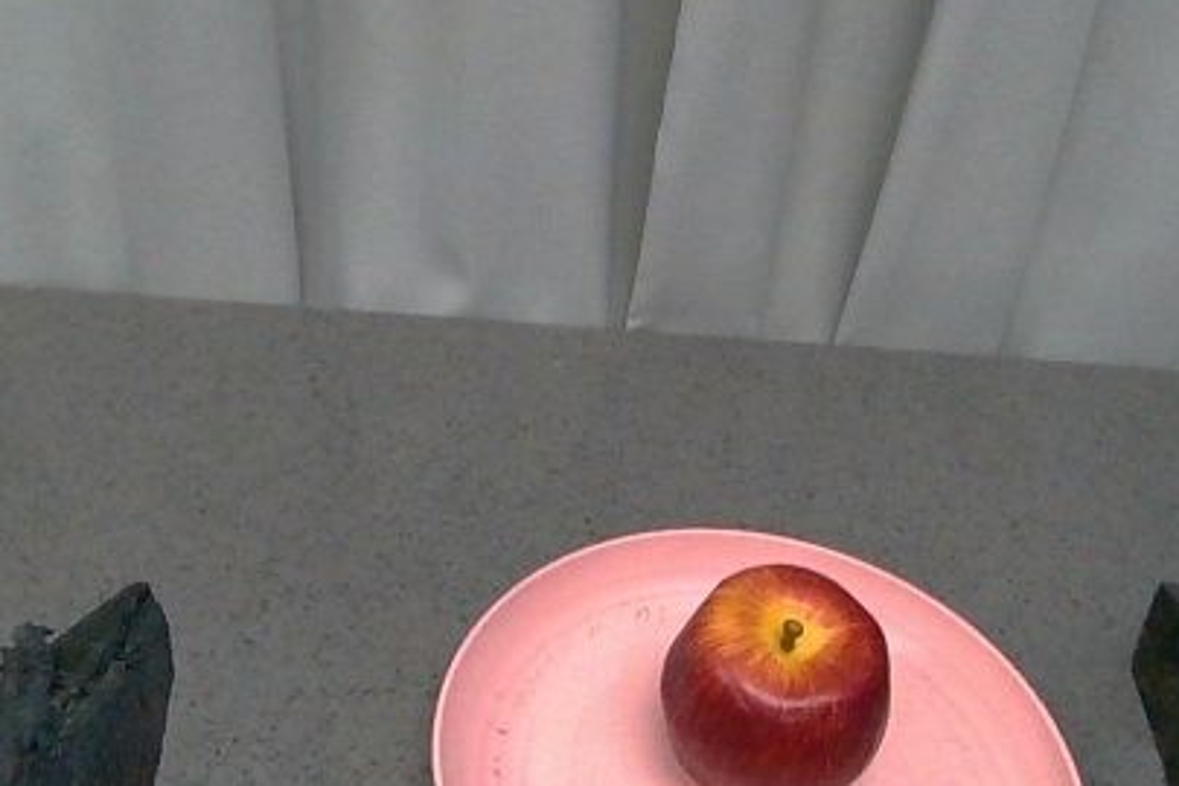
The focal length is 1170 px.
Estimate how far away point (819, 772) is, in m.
0.380
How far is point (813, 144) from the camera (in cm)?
64.8
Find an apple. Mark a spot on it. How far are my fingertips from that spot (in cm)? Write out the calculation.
Where the fingertips would meet: at (651, 621), depth ≈ 10.2 cm
Apple: at (778, 668), depth ≈ 38.4 cm
Forward = object depth - fingertip depth = 38.4 - 10.2 = 28.2 cm
Right of the fingertips ≈ 7.1 cm
Down from the fingertips ≈ 6.7 cm
Straight-line distance = √(forward² + right² + down²) = √(28.2² + 7.1² + 6.7²) = 29.8 cm
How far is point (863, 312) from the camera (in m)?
0.700
